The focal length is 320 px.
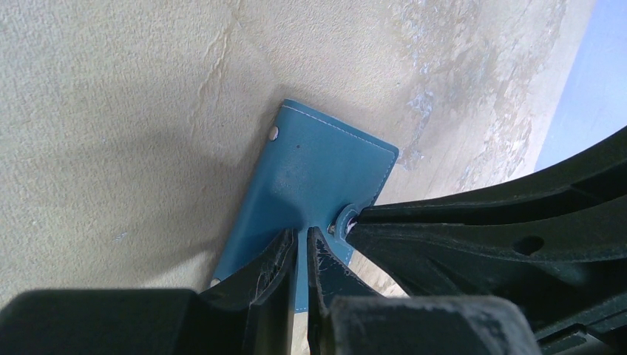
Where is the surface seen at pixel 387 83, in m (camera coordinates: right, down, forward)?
(0.040, -0.056, 0.182)

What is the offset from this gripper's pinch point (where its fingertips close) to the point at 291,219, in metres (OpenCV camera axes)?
(-0.005, -0.006, 0.004)

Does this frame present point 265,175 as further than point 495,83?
No

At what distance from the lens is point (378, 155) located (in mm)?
172

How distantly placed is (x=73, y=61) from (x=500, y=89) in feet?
1.033

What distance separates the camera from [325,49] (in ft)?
0.475

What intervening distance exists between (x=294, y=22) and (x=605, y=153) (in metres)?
0.126

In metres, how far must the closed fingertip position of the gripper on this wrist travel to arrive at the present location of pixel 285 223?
0.010

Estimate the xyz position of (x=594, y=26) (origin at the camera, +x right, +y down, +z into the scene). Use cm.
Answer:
(35.7, -19.8, 40.6)

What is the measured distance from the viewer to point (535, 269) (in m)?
0.112

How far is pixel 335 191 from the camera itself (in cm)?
16.3

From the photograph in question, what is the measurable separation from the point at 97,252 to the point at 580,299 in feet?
0.540

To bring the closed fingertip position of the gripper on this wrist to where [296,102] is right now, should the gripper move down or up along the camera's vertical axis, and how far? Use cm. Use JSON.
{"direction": "up", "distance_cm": 5.8}

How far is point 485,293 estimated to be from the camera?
129mm

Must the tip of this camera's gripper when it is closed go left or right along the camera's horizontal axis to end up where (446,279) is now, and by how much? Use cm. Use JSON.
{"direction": "right", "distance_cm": 6.3}

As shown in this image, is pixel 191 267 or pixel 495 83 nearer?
pixel 191 267

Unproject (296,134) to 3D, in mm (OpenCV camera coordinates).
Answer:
(-10, -20, 137)

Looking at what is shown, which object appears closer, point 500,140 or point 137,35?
point 137,35

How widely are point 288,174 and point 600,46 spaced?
495mm

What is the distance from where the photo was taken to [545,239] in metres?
0.104

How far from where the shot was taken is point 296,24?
0.429ft

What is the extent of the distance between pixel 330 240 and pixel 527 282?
0.091 meters

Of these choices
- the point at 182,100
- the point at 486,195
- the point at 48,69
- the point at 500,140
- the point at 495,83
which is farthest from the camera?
the point at 500,140

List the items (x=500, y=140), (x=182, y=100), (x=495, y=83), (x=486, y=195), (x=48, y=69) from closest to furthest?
(x=48, y=69) < (x=182, y=100) < (x=486, y=195) < (x=495, y=83) < (x=500, y=140)

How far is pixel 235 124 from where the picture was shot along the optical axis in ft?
0.424

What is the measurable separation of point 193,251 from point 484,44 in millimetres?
248

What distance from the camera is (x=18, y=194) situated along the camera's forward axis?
0.092 meters
